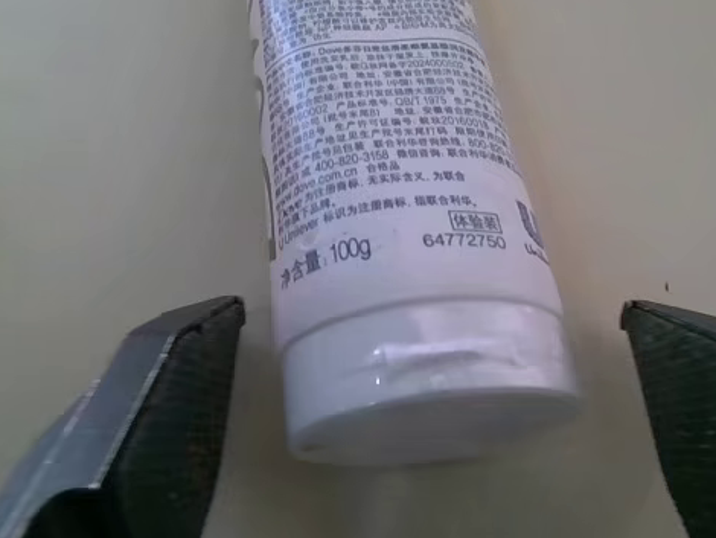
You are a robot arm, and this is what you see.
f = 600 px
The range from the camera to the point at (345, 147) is 3.7 inches.
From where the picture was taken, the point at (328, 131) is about 3.8 inches away.
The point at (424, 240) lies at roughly 3.3 inches from the camera.
